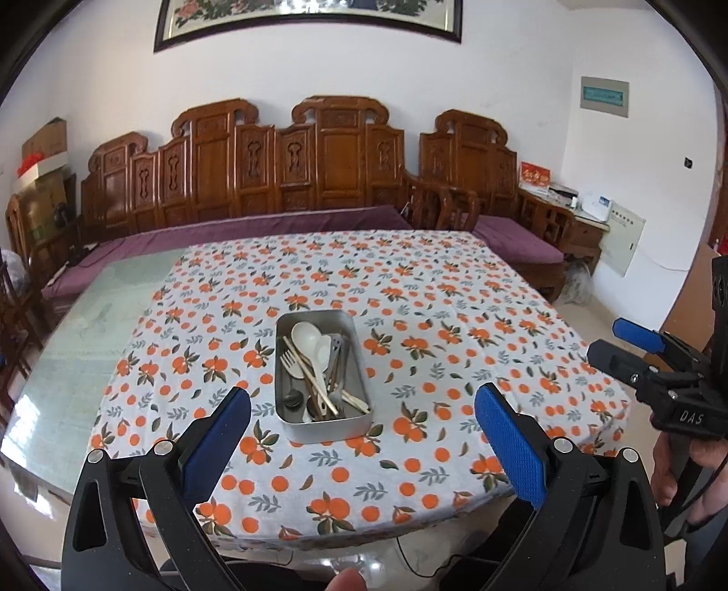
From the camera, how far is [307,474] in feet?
0.958

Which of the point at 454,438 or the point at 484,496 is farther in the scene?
the point at 454,438

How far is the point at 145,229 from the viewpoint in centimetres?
123.4

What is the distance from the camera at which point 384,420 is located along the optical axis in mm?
363

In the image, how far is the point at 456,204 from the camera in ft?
3.706

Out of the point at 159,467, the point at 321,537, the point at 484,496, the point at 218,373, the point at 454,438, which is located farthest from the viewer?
the point at 218,373

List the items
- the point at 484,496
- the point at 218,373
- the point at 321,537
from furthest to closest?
1. the point at 218,373
2. the point at 484,496
3. the point at 321,537

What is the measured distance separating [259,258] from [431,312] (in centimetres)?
47.0

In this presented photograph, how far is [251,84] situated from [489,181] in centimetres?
152.3

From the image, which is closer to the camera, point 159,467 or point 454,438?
point 159,467

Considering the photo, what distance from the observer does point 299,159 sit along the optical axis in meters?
1.300

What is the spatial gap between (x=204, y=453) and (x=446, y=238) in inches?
36.97

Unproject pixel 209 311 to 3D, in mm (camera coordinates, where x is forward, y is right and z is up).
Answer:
(525, -325, -5)

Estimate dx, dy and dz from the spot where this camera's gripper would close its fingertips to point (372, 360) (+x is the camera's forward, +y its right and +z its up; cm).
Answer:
(32.2, 1.5, -4.9)

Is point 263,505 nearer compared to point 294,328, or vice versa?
point 263,505

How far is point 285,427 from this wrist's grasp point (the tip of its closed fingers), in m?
0.223

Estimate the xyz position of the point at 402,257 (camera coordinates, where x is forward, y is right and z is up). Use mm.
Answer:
(760, 108, 143)

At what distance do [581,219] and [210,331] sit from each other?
186.2 cm

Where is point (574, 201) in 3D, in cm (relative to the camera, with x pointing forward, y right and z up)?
(145.8, 149.2, 76.4)

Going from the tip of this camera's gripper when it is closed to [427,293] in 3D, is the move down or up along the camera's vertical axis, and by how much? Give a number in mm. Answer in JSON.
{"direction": "up", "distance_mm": 70}

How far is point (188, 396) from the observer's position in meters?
0.358

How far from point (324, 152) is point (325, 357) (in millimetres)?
1274

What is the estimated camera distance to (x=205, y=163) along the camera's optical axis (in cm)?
119.3

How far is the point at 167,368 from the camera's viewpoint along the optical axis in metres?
0.393

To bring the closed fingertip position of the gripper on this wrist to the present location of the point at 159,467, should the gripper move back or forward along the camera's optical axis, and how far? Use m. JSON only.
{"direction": "back", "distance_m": 0.074}

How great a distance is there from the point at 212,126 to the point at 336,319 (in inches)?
55.67

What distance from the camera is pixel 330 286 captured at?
623 mm
